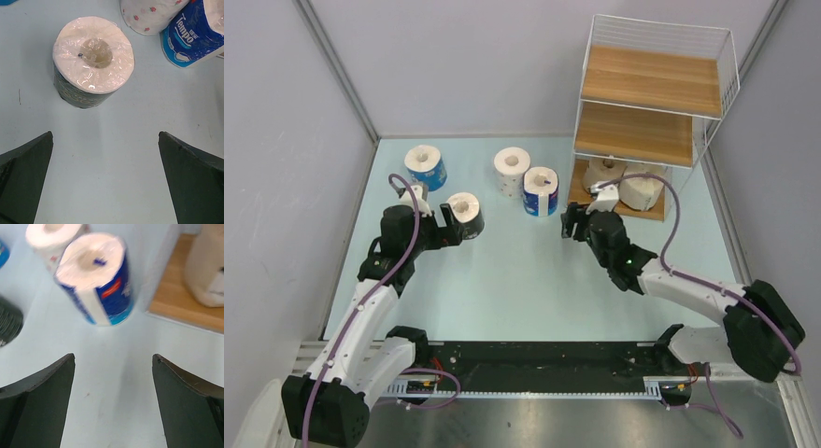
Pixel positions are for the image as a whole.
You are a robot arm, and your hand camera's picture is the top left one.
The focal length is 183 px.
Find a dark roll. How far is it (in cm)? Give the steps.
Location: (93, 60)
Opposite edges: (63, 29), (114, 92)
Span in the image = √((114 − 63)² + (92 − 29)²) = 81 px
Actual span ≈ 9.5 cm
Distance from the camera = focal length × actual span ÷ span in the image = 183 × 9.5 ÷ 81 = 21.5 cm
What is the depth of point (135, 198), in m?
0.306
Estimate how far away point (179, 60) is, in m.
0.354
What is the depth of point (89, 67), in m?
0.212
